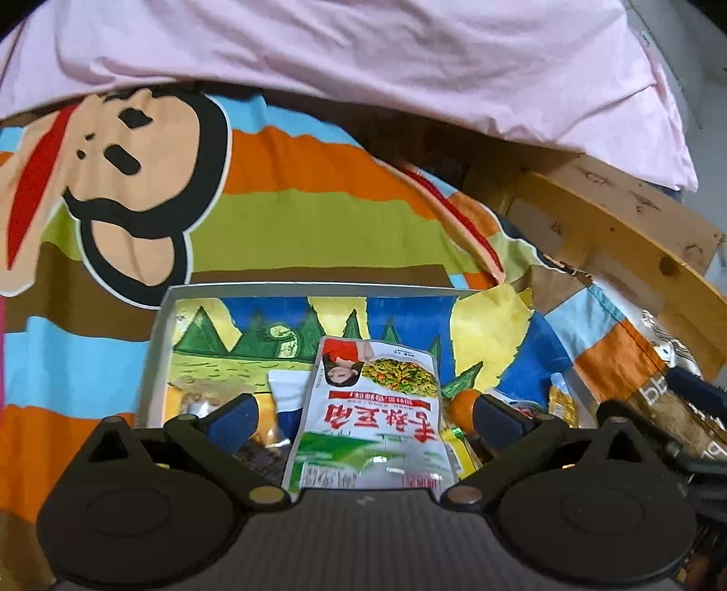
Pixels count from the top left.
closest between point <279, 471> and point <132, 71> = point <279, 471>
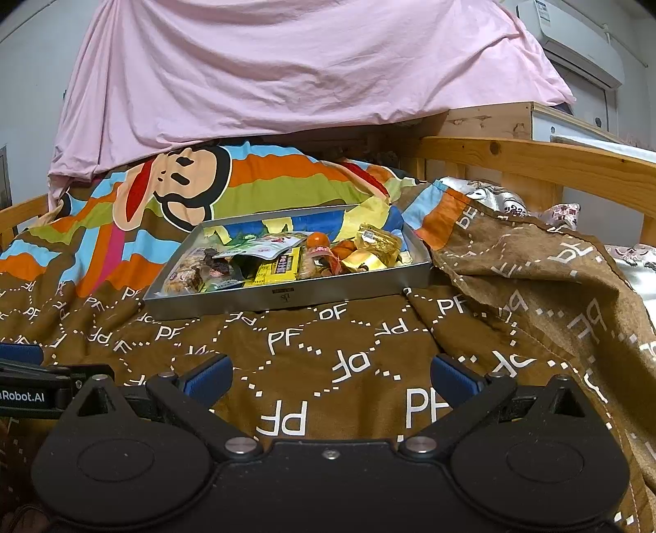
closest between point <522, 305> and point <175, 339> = point <522, 305>
